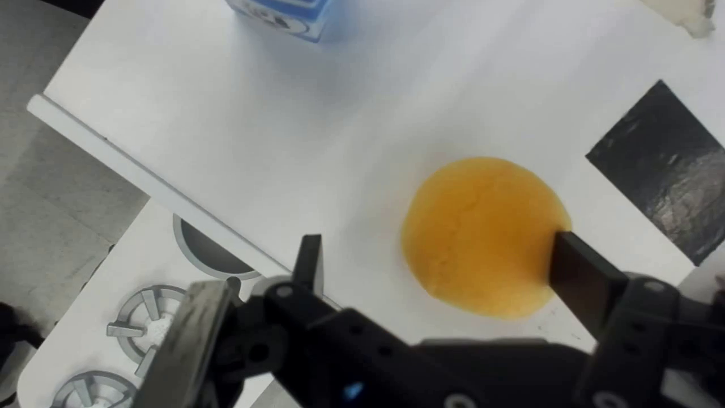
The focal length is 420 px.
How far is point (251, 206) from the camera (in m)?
0.198
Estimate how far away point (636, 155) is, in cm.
21.2
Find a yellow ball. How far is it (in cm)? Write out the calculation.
Location: (481, 238)
Endpoints: (463, 310), (505, 159)
Span in the image = √((505 - 463)² + (310 - 159)²) = 157 px
True span ≈ 6.1 cm
Distance from the camera = focal length · true span / span in the image = 420 · 6.1 / 157 = 16.3 cm
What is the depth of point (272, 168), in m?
0.196
